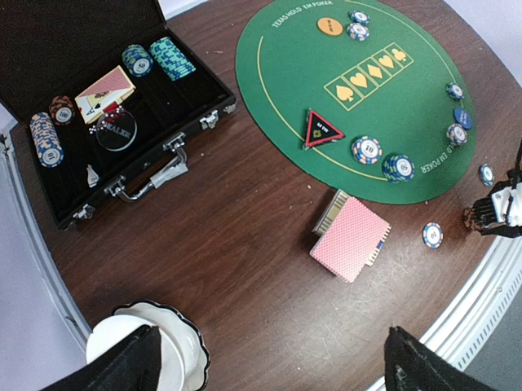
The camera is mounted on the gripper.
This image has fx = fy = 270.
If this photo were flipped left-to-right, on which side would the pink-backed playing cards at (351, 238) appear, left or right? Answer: left
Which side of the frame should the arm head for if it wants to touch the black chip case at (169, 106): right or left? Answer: left
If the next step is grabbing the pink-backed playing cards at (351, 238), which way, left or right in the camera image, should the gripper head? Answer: right
